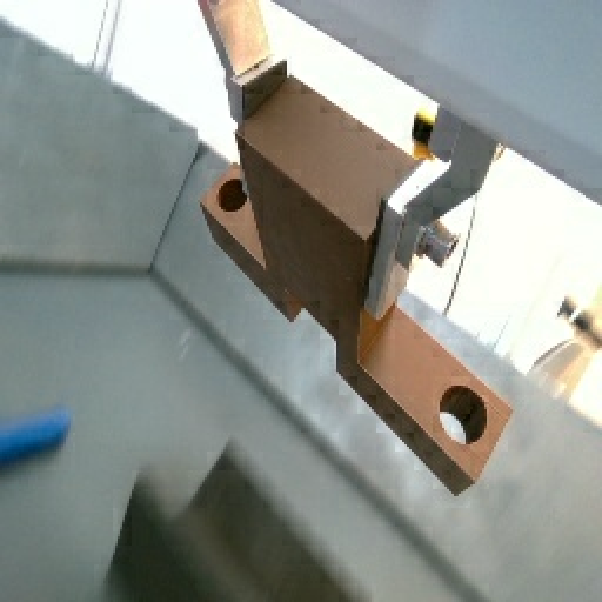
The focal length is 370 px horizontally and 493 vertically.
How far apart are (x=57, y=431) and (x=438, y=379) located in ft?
0.752

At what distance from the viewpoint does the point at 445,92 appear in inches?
2.65

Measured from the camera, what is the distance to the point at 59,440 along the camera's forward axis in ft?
0.782

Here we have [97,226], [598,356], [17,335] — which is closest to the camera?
[17,335]

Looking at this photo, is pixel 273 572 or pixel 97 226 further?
pixel 97 226

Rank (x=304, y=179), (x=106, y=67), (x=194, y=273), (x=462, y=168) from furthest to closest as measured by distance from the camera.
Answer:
(x=106, y=67)
(x=194, y=273)
(x=304, y=179)
(x=462, y=168)

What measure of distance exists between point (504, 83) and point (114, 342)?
370 mm

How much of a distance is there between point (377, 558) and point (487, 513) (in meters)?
0.125

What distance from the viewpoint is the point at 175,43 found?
82.6 cm

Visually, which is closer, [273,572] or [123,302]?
[273,572]

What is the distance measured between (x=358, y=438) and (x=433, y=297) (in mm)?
341

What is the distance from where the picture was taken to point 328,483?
35.5 centimetres

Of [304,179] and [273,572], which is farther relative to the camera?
[273,572]

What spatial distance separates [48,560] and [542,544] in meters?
0.394

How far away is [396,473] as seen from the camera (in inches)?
14.74

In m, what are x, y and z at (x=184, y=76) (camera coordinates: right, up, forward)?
(-0.243, 0.379, 0.814)

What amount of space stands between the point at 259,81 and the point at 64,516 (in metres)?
0.209

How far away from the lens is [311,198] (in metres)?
0.121

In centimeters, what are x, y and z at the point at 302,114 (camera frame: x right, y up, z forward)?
(0.3, 5.3, 13.6)

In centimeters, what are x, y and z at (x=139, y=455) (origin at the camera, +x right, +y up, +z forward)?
(-11.4, -8.4, 27.1)

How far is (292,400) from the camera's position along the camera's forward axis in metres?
0.417

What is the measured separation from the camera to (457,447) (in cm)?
15.6

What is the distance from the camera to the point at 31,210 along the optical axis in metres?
0.384
